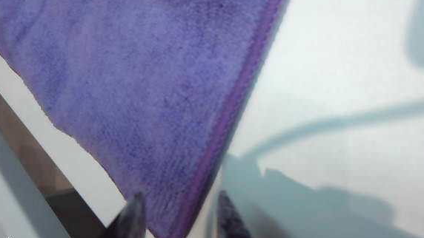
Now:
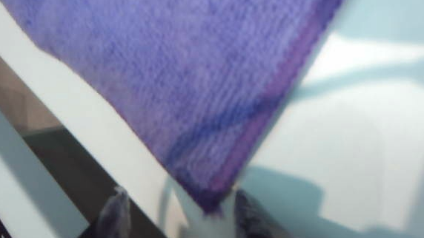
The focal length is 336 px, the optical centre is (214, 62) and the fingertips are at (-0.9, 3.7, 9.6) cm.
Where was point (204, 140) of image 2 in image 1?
[163, 198]
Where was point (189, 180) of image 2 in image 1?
[156, 229]
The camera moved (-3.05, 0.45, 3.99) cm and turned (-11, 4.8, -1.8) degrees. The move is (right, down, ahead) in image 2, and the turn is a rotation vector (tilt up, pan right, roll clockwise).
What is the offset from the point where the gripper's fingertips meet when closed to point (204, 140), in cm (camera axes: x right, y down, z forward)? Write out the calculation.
Match in image 1: (163, 198)
Lens distortion: small
With the camera's turn undone = (163, 198) rotated by (11, -4.8, 1.8) degrees = (134, 127)
Parallax in x = 134 - 204 = -70 px
Pixels from centre = 134 - 214 = -80 px
Depth = (focal length · move right - pixels from centre · move ahead) / parallax = (336 · (-3.05) - (-80) · 3.99) / (-70) = (-1024.8 - (-319.2)) / (-70) = -705.6 / (-70) = 10.1 cm
Right of the camera = (x - centre x) · depth / focal length = (204 - 214) · 10.1 / 336 = -0.3 cm
Down from the camera = (y - centre y) · depth / focal length = (140 - 62) · 10.1 / 336 = 2.3 cm
From the fingertips = (right, down, depth) - fingertips = (-0.3, 2.3, 10.1) - (-0.9, 3.7, 9.6) = (0.6, -1.4, 0.5) cm
Would the fingertips close on that exact spot? maybe
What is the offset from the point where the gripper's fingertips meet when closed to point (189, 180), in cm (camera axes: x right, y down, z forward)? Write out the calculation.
Match in image 1: (156, 229)
Lens distortion: small
With the camera's turn undone = (156, 229) rotated by (11, -4.8, 1.8) degrees = (128, 155)
Parallax in x = 128 - 189 = -61 px
Pixels from centre = 128 - 214 = -86 px
Depth = (focal length · move right - pixels from centre · move ahead) / parallax = (336 · (-3.05) - (-86) · 3.99) / (-61) = (-1024.8 - (-343.14)) / (-61) = -681.66 / (-61) = 11.2 cm
Right of the camera = (x - centre x) · depth / focal length = (189 - 214) · 11.2 / 336 = -0.8 cm
Down from the camera = (y - centre y) · depth / focal length = (180 - 62) · 11.2 / 336 = 3.9 cm
From the fingertips = (right, down, depth) - fingertips = (-0.8, 3.9, 11.2) - (-0.9, 3.7, 9.6) = (0.1, 0.2, 1.6) cm
Would the fingertips close on that exact spot? maybe
